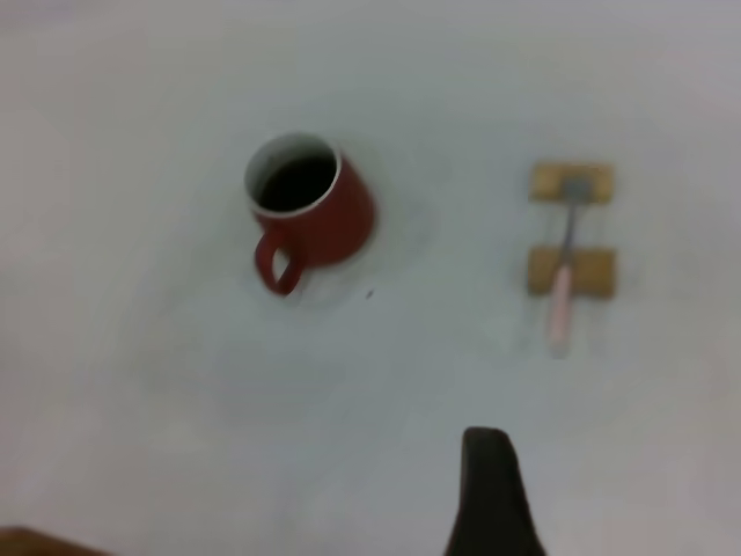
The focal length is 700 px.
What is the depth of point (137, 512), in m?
0.54
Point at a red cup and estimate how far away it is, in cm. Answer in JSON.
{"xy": [315, 213], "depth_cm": 50.9}
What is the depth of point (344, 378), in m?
0.53
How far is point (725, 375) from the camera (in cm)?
46.4
